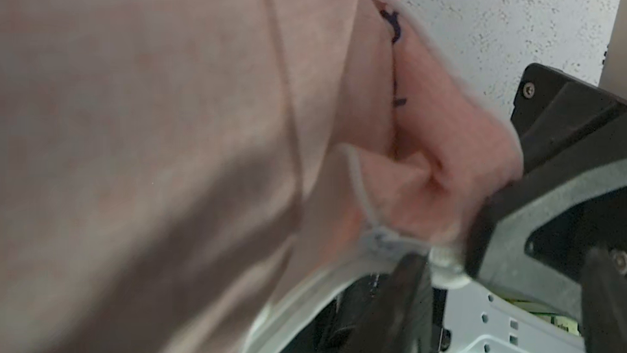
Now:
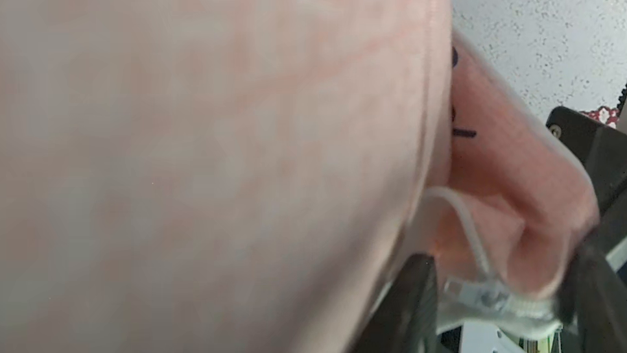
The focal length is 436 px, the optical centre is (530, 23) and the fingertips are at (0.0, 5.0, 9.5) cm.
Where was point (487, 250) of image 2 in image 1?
[372, 199]
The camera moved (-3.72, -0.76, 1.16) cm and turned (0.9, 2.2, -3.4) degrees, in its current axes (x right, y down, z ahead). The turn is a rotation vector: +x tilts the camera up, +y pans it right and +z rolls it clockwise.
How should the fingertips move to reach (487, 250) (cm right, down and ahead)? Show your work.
Same point in image 1: (372, 199)
Lens distortion: small
With the camera's turn undone = (372, 199) rotated by (-0.9, -2.2, 3.4) degrees = (341, 199)
Parallax in x = 341 - 487 = -146 px
Pixels from centre = 341 - 530 = -189 px
Depth = (focal length × move right - pixels from centre × move ahead) / parallax = (436 × (-3.72) - (-189) × 1.16) / (-146) = (-1621.92 - (-219.24)) / (-146) = -1402.68 / (-146) = 9.6 cm
Right of the camera ≈ -1.0 cm
Down from the camera ≈ 4.7 cm
From the fingertips = (right, down, depth) - fingertips = (-1.0, 4.7, 9.6) - (0.0, 5.0, 9.5) = (-1.0, -0.3, 0.1) cm
Would closing now pinch that exact spot? yes
